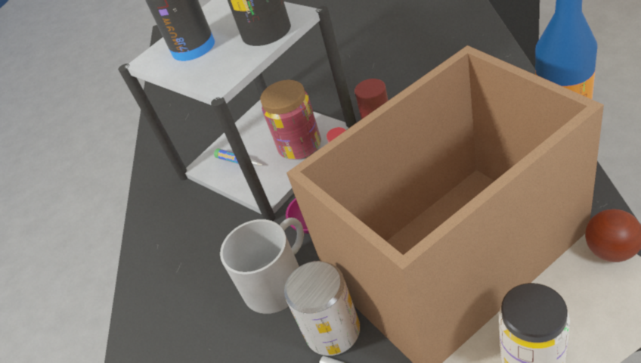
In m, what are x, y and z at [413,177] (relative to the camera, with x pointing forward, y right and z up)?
(0.848, 0.130, 0.006)

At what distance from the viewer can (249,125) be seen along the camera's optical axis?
44.62 inches

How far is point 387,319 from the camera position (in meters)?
0.727

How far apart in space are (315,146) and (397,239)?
238 millimetres

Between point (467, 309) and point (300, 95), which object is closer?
point (467, 309)

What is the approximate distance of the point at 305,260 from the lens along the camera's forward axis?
89.8 centimetres

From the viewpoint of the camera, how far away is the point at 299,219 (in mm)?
949

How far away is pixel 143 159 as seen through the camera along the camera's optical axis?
3.791 ft

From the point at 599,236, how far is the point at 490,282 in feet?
0.512

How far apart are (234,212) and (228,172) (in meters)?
0.087

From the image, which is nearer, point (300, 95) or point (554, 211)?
point (554, 211)

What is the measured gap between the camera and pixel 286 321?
0.833 metres

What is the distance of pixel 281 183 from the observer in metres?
1.005

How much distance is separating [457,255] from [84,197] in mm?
2099

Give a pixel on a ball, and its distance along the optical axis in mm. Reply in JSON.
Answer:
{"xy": [614, 235], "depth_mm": 737}

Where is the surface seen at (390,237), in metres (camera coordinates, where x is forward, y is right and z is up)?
(0.884, 0.101, -0.081)

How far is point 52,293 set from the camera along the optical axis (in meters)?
2.106

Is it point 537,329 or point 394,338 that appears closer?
point 537,329
